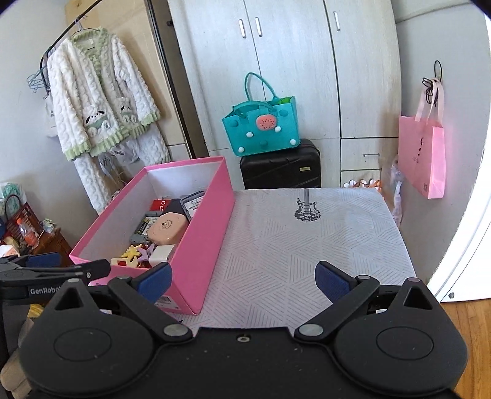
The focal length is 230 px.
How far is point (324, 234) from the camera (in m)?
0.386
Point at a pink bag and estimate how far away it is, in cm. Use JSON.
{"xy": [422, 153], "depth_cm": 64.4}
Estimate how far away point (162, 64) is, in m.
1.014
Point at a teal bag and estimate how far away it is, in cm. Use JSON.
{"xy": [261, 122], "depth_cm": 86.7}
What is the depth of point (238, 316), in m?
0.294
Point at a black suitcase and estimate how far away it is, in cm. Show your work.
Position in the image: (281, 167)
Endpoints: (240, 165), (320, 163)
Span in pixels = sqrt((320 - 240)**2 + (165 - 163)**2) = 80 px
True span ~ 35.5 cm
Distance from the camera = focal length * true span / span in pixels = 230 * 35.5 / 80 = 102.1 cm
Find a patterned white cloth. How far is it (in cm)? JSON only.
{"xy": [307, 245], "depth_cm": 37.5}
